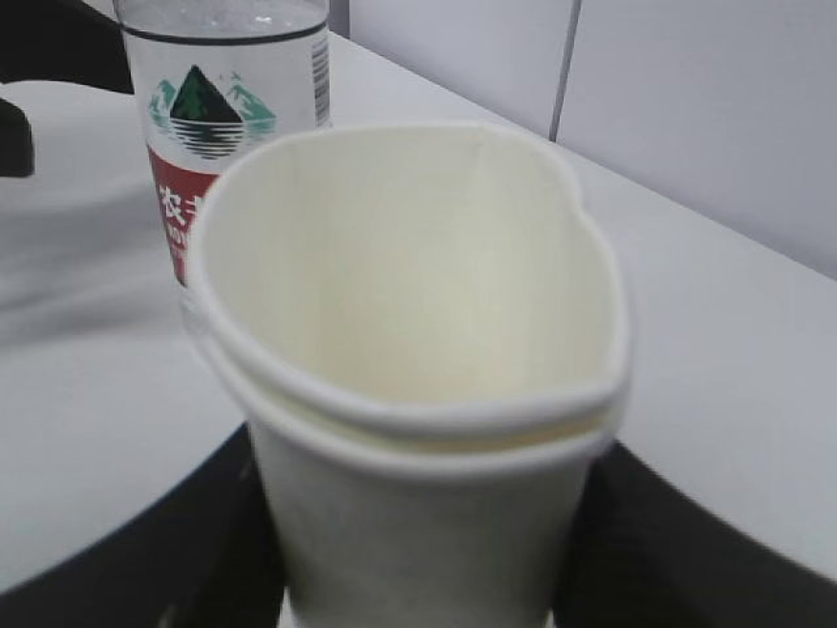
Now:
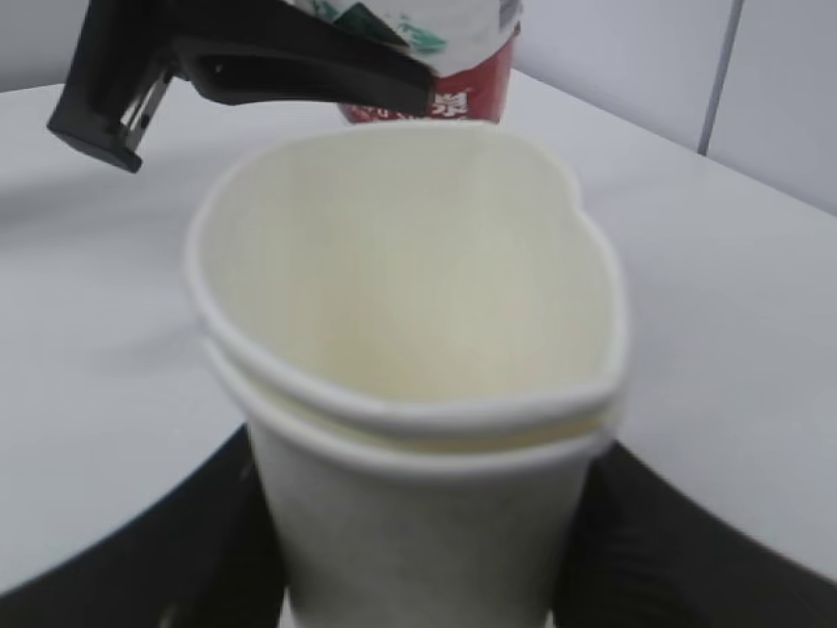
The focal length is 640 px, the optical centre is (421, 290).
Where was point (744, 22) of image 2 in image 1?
[583, 18]
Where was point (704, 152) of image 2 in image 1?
[554, 139]
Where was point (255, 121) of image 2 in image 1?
[118, 103]
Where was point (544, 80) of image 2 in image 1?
[416, 71]
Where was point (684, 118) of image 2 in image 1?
[538, 108]
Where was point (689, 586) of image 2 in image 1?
on the gripper
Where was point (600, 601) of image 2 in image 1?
on the gripper
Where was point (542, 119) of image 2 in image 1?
[411, 108]
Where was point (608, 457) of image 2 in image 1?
on the gripper
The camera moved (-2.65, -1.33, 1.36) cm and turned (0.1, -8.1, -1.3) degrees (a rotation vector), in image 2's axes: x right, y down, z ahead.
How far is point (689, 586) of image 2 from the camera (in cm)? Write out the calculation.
In image 1: it moves with the camera, so can't triangulate
Estimated depth ≈ 6.2 cm
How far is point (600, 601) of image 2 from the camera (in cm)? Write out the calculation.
In image 1: it moves with the camera, so can't triangulate
Estimated depth ≈ 7.8 cm
